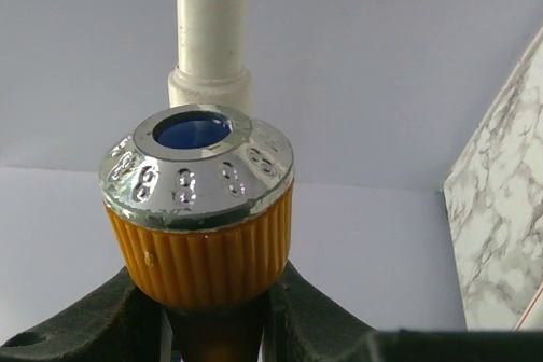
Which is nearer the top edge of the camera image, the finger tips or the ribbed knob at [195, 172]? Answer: The ribbed knob at [195, 172]
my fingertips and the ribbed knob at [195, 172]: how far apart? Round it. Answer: About 7 cm
